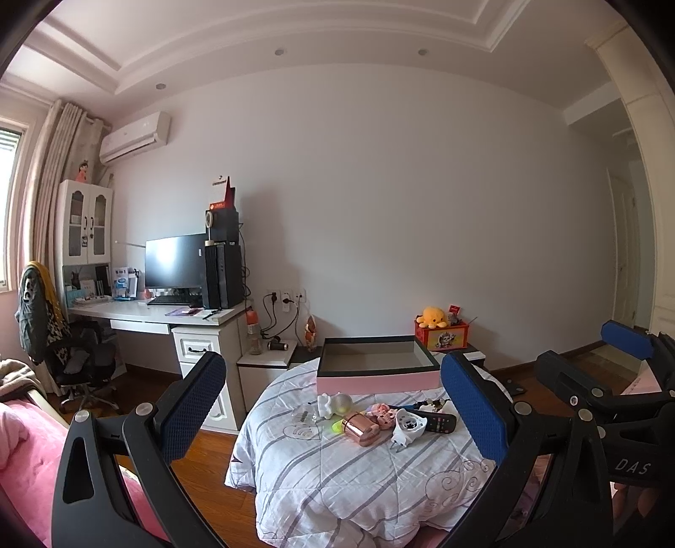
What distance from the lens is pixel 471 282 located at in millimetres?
1663

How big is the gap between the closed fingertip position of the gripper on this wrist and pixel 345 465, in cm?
30.1

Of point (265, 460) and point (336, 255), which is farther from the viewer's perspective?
point (336, 255)

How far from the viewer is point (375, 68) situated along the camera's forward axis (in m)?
1.568

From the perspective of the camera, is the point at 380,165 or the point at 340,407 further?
the point at 380,165

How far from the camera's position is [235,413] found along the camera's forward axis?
1.247 m

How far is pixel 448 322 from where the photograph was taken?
62.18 inches

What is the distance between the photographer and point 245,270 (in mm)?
1701

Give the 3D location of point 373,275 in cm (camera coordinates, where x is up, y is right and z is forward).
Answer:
(1.6, 27.5, 168.0)

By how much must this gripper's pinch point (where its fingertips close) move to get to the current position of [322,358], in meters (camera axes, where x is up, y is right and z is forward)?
(-0.168, -0.022, 0.503)

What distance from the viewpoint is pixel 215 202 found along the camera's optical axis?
1.429m

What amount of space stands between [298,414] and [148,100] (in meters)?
2.759

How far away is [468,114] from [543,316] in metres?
1.798

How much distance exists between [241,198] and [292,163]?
42.7cm

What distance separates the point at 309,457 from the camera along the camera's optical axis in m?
0.330

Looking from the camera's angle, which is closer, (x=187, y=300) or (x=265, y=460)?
(x=265, y=460)

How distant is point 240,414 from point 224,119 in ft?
6.851

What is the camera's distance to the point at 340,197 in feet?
5.428

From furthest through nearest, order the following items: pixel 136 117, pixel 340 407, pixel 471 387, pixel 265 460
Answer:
pixel 136 117 > pixel 340 407 > pixel 265 460 > pixel 471 387

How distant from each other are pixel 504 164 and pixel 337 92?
4.675 ft

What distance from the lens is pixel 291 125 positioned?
1.631m

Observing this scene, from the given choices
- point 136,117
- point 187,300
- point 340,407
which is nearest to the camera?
point 340,407

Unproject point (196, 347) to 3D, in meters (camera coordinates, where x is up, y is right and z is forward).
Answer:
(-0.360, -0.695, 1.180)

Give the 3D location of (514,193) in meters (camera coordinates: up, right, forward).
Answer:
(0.668, 1.449, 1.610)

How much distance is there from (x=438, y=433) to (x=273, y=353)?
125.8 centimetres

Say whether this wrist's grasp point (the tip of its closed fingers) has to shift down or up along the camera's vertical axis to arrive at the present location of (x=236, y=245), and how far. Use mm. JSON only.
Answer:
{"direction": "up", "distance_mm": 234}

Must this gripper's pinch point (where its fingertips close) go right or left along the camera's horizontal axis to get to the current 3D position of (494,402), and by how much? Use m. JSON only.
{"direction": "right", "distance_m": 0.056}
